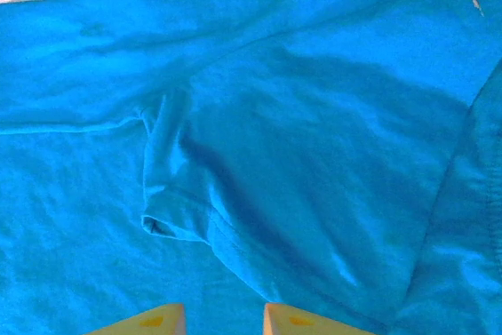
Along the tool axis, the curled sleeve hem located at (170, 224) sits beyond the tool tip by 10.7 centimetres.
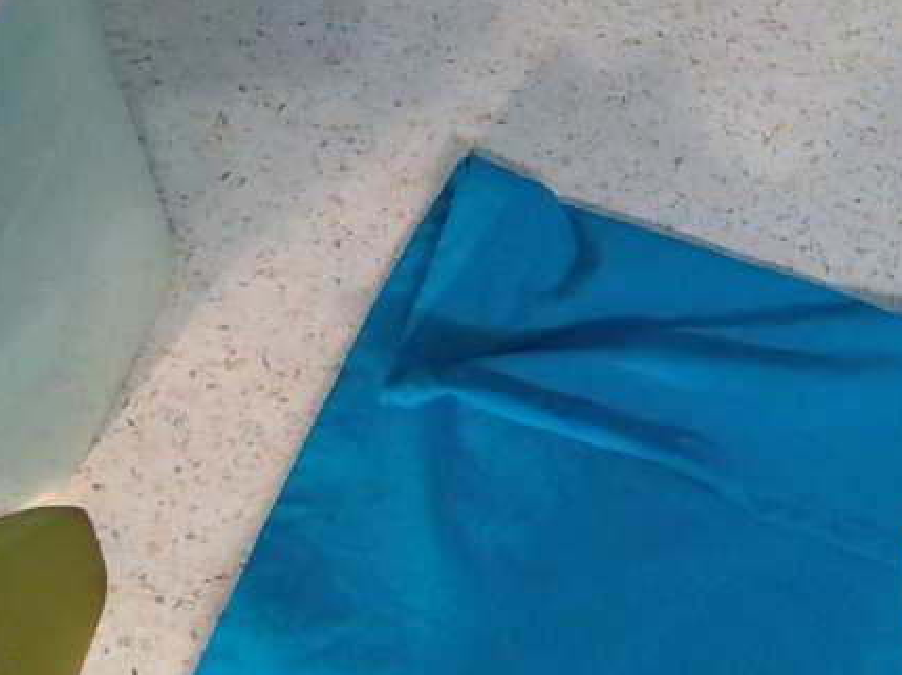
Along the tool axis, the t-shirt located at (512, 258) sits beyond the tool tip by 22.7 centimetres.
